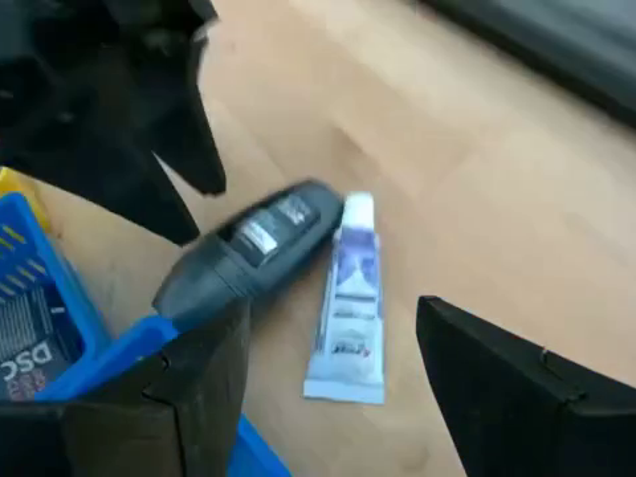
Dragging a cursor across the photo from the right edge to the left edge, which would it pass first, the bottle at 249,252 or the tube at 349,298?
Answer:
the tube
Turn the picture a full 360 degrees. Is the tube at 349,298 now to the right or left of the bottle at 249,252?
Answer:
right
